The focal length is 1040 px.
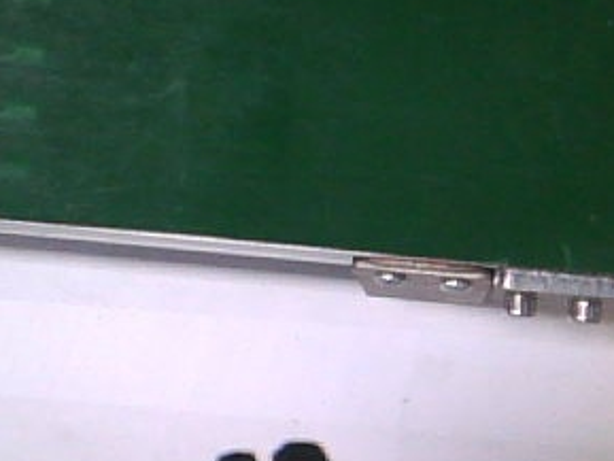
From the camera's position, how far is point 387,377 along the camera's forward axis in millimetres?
311

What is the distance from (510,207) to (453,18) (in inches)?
1.87

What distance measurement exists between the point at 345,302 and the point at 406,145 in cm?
8.0

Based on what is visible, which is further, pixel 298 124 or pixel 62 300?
pixel 62 300

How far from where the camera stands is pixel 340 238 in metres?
0.247

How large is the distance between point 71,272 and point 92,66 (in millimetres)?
88

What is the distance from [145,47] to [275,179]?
0.154ft

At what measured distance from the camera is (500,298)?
0.956ft

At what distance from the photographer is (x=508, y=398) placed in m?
0.307

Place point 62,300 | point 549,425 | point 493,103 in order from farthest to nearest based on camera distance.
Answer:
point 62,300, point 549,425, point 493,103

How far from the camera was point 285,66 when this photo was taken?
10.02 inches

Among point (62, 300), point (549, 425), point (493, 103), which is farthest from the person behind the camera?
point (62, 300)

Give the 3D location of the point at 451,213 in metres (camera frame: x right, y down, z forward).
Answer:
(0.034, -0.004, 0.245)

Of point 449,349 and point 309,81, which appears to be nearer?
point 309,81

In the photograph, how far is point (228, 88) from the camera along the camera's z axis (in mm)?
255

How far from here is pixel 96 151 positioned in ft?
0.839

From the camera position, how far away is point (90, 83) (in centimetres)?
25.9

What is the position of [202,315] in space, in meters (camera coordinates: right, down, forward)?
(-0.032, 0.026, 0.319)

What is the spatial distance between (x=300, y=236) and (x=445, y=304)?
8.0cm

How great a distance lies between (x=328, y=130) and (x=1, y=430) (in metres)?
0.149

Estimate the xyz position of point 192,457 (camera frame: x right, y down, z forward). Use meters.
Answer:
(-0.035, 0.069, 0.313)

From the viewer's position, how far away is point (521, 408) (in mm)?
306

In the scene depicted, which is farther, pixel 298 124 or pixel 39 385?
pixel 39 385
